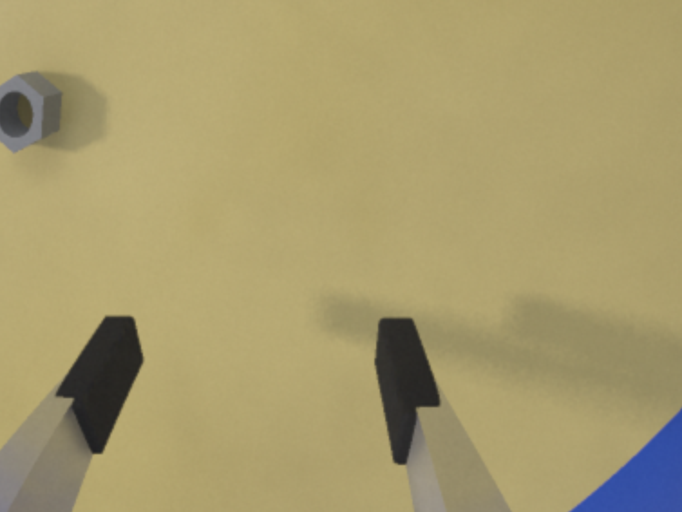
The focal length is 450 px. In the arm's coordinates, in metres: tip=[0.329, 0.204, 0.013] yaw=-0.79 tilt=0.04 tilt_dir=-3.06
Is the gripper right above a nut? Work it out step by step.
Nut: pixel (9, 116)
Where the gripper would land: (269, 272)
Offset right in the picture: about -0.062 m
Offset up in the picture: about 0.044 m
Picture right, in the arm's axes = (cos(yaw), sin(yaw)) = (cos(-0.79), sin(-0.79)) = (0.704, -0.710)
Picture up, in the arm's axes = (-sin(yaw), cos(yaw)) = (0.710, 0.704)
Move = offset right * picture right + offset up * picture up = -0.062 * (0.704, -0.710) + 0.044 * (0.710, 0.704) = (-0.012, 0.075) m
New position = tip + move = (0.329, 0.204) + (-0.012, 0.075) = (0.317, 0.279) m
Length of the move = sqrt((-0.012)^2 + 0.075^2) = 0.076 m
Lined up (within 0.02 m)? 0.076 >= 0.02, so no
